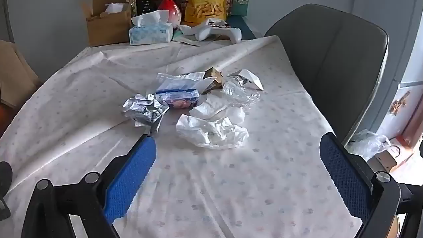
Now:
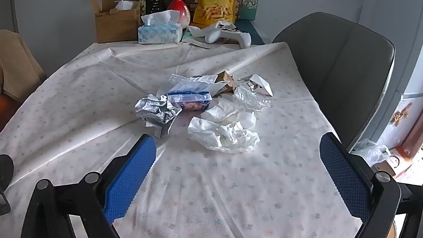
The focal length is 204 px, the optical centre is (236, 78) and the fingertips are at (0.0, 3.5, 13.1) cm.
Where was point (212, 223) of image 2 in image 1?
[200, 220]
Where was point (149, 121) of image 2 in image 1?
[139, 121]
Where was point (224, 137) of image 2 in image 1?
[212, 133]
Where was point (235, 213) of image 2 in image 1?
[224, 210]
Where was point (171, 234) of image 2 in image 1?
[160, 232]
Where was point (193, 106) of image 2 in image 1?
[182, 104]
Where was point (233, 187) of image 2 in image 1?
[222, 184]
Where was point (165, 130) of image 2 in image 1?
[154, 129]
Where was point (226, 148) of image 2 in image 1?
[214, 145]
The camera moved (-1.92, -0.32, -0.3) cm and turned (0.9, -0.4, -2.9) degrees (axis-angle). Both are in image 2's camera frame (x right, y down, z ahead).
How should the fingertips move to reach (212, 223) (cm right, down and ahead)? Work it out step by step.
In image 1: (200, 220)
Lens distortion: too large to triangulate
Depth ≈ 18.9 cm
Right of the camera ≈ -2.8 cm
Down from the camera ≈ 16.7 cm
From the fingertips = (right, down, depth) − fingertips = (-2.8, 16.7, 18.9) − (0.0, 3.5, 13.1) = (-2.8, 13.2, 5.8) cm
If I closed now, would that point be between the fingertips? no
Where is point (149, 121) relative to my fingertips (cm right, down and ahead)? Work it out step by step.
In image 1: (139, 121)
Lens distortion: too large to triangulate
Depth ≈ 28.8 cm
Right of the camera ≈ -13.3 cm
Down from the camera ≈ 6.7 cm
From the fingertips = (right, down, depth) − fingertips = (-13.3, 6.7, 28.8) − (0.0, 3.5, 13.1) = (-13.3, 3.2, 15.7) cm
If I closed now, would that point be between the fingertips? no
